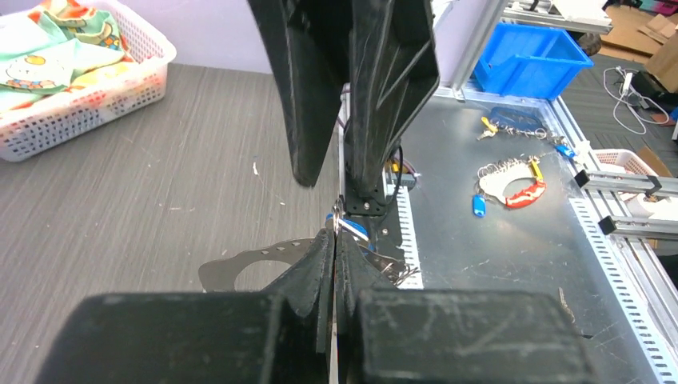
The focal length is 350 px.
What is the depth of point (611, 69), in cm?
282.3
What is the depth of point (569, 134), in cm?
80.8
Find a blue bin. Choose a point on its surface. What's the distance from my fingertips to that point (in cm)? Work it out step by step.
Where the fingertips would meet: at (333, 235), depth ≈ 14.9 cm
Blue bin: at (532, 59), depth ≈ 77.5 cm
Forward = object depth - fingertip depth = 77.5 - 14.9 = 62.6 cm
Right of the fingertips ≈ 44.2 cm
Down from the fingertips ≈ -32.3 cm
Total distance = sqrt(forward^2 + right^2 + down^2) = sqrt(62.6^2 + 44.2^2 + (-32.3)^2) = 83.2 cm
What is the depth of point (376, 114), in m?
0.150
